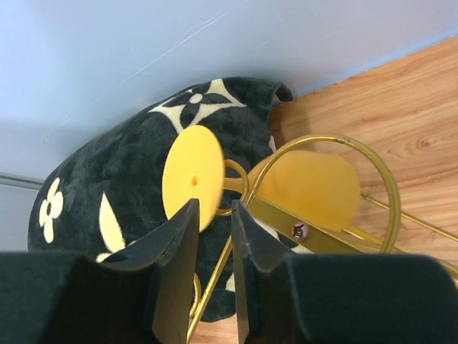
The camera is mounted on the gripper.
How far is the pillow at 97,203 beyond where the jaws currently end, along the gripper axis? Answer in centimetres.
14.9 cm
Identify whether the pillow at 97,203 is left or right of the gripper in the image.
left
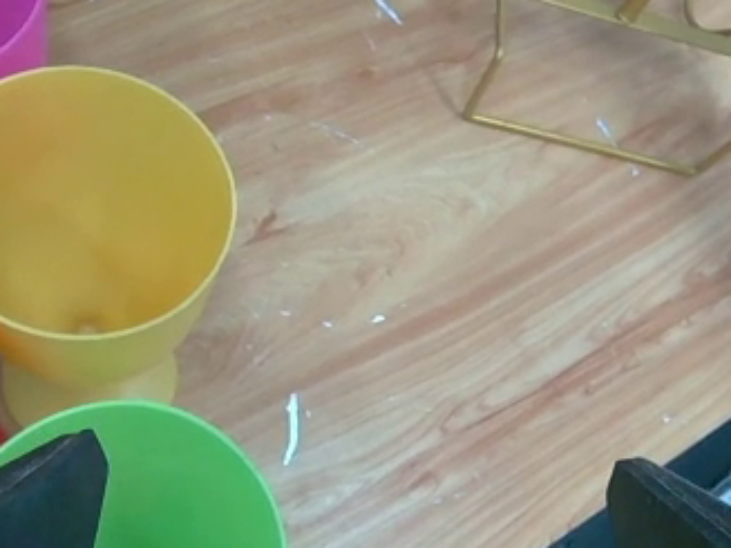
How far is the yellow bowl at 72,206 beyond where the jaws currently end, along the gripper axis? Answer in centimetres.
15.4 cm
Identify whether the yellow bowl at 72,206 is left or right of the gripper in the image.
left
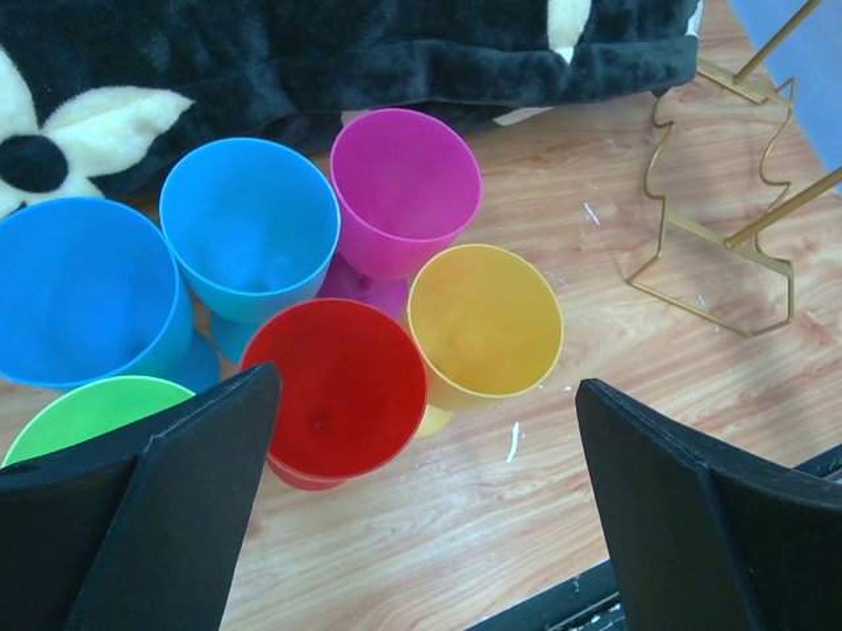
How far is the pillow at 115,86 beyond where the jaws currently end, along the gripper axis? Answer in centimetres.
17.9 cm
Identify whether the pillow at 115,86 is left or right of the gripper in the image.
left
